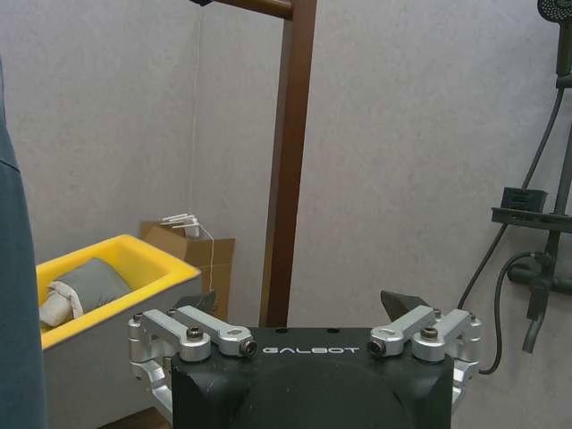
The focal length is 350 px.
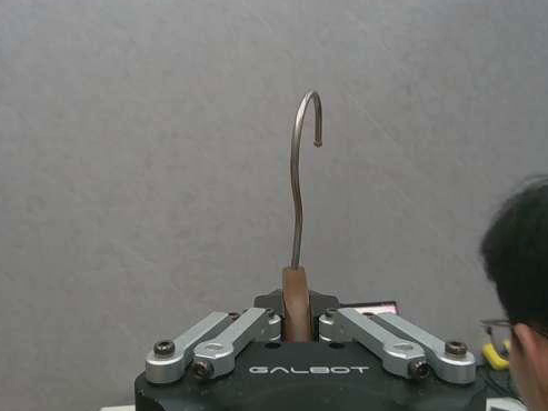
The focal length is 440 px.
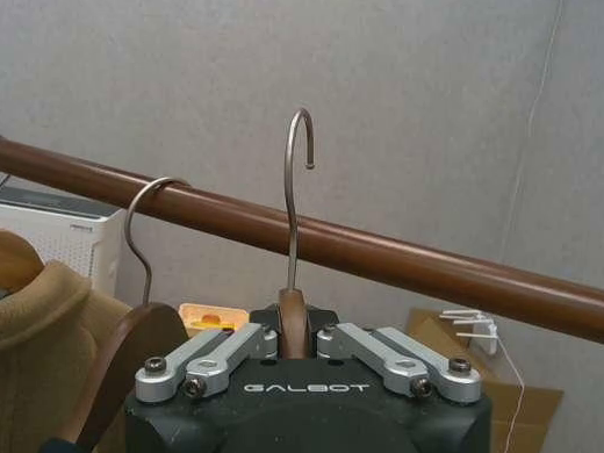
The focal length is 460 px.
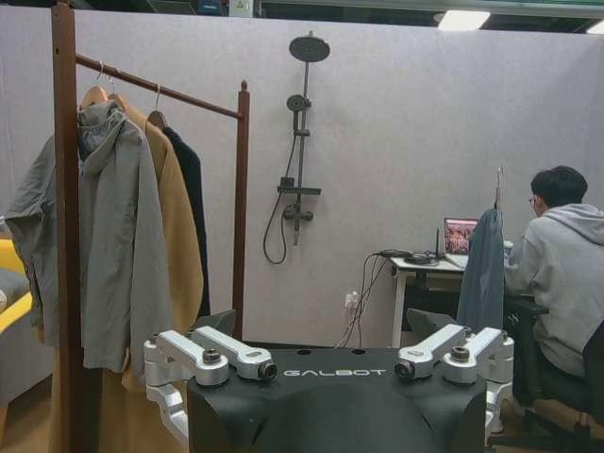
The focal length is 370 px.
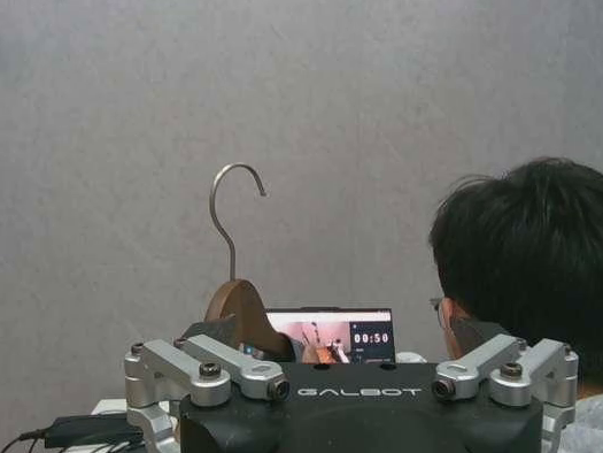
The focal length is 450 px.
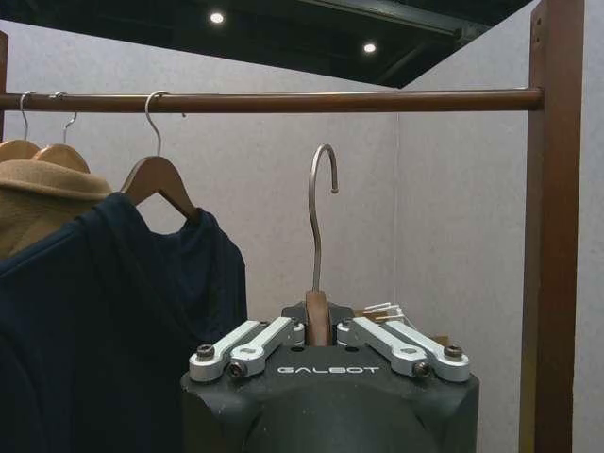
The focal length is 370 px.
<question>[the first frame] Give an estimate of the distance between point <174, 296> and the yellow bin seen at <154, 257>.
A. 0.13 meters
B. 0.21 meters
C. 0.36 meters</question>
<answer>C. 0.36 meters</answer>
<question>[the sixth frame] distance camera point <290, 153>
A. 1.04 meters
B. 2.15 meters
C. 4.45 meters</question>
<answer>B. 2.15 meters</answer>
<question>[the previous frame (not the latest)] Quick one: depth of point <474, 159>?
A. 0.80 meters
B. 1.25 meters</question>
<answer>B. 1.25 meters</answer>
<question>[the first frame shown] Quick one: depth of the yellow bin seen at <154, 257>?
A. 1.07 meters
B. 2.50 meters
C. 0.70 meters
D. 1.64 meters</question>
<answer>D. 1.64 meters</answer>
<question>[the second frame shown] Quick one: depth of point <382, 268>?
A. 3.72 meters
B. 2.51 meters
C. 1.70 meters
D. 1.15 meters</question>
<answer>D. 1.15 meters</answer>
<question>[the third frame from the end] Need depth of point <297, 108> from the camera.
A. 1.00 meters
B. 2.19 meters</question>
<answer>B. 2.19 meters</answer>
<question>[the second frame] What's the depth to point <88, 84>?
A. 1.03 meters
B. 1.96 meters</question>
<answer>A. 1.03 meters</answer>
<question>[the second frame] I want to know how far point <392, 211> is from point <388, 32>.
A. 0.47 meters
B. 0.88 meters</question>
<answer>A. 0.47 meters</answer>
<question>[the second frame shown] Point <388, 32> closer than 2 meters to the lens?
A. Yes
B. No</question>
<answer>A. Yes</answer>
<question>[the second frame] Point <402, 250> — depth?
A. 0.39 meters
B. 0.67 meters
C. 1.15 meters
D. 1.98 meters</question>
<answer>C. 1.15 meters</answer>
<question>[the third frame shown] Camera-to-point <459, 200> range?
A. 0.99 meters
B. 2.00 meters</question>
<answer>B. 2.00 meters</answer>
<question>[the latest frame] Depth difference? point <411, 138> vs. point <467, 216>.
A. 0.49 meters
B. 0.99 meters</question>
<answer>A. 0.49 meters</answer>
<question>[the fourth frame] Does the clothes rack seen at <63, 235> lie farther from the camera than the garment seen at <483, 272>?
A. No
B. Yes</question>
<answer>A. No</answer>
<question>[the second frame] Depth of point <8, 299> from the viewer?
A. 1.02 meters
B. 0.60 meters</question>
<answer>A. 1.02 meters</answer>
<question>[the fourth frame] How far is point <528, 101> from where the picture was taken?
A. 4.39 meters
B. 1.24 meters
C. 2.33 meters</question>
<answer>C. 2.33 meters</answer>
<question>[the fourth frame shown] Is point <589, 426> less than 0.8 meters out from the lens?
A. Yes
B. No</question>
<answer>B. No</answer>
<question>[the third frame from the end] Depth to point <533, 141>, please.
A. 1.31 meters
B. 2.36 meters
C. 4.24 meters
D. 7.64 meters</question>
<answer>B. 2.36 meters</answer>
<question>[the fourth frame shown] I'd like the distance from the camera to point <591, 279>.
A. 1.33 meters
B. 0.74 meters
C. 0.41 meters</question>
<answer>A. 1.33 meters</answer>
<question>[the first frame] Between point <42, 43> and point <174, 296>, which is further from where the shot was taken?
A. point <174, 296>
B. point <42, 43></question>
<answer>B. point <42, 43></answer>
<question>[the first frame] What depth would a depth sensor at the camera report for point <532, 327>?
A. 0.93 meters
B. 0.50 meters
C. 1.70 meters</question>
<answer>A. 0.93 meters</answer>
